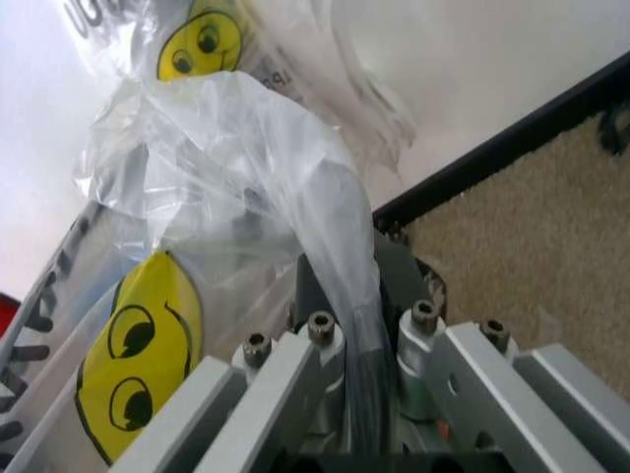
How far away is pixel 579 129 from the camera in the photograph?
433 millimetres

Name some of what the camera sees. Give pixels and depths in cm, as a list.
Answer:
- garbage bag (236, 177): 12.2 cm
- carpet (532, 247): 41.9 cm
- wall (462, 69): 39.8 cm

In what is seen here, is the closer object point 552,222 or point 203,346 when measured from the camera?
point 203,346

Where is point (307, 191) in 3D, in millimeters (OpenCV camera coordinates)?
(-1, -11, 97)

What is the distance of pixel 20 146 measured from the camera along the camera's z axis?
0.483 m

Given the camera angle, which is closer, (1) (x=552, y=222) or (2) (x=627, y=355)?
(2) (x=627, y=355)

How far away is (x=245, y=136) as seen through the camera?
0.118m

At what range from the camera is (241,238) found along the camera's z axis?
0.445 ft

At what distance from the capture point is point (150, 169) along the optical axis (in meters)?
0.142

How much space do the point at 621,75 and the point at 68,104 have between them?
2.383 ft

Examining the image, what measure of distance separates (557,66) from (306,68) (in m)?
0.339

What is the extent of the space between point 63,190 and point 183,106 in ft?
1.788

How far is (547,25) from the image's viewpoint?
0.366 metres

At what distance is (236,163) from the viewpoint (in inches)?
4.74

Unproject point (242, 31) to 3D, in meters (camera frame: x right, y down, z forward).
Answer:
(-0.072, -0.165, 0.336)

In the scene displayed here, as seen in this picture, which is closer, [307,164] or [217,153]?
[307,164]

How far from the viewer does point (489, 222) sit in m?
0.467

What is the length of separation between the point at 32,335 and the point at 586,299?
49.6cm
